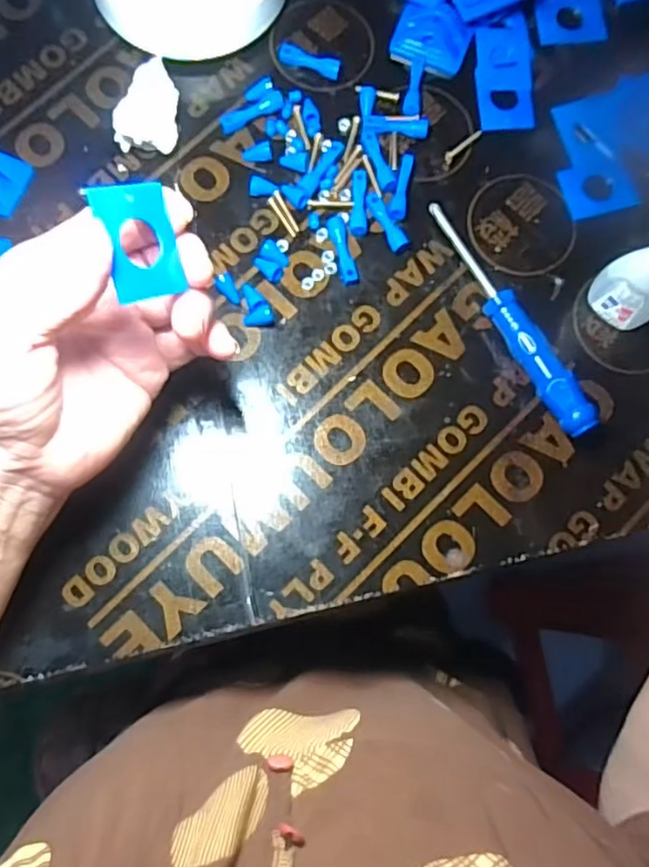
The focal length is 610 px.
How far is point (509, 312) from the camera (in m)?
0.328
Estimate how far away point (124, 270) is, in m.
0.236
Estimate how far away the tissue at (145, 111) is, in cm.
34.2
